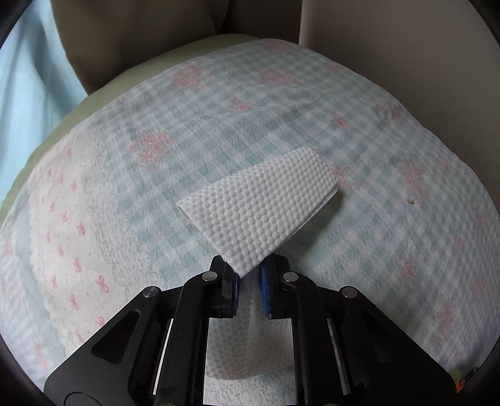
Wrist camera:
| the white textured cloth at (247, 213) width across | 1.9 inches. |
